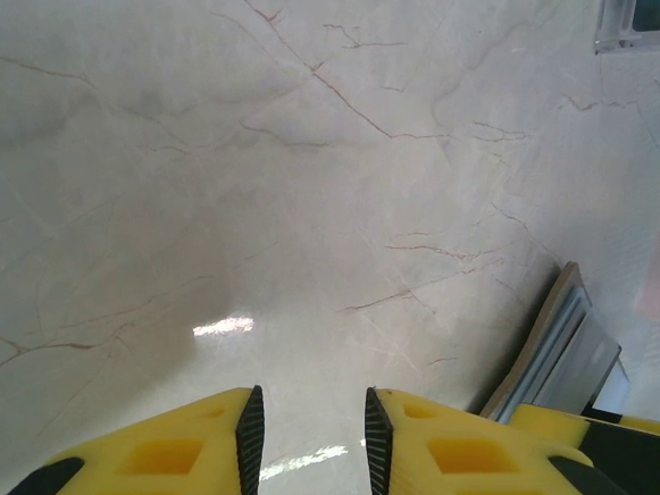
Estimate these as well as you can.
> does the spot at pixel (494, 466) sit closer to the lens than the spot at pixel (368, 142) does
yes
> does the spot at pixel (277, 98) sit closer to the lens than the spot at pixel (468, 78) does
yes
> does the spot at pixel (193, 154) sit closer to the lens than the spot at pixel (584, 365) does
yes
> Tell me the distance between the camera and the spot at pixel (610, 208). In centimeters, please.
22.5
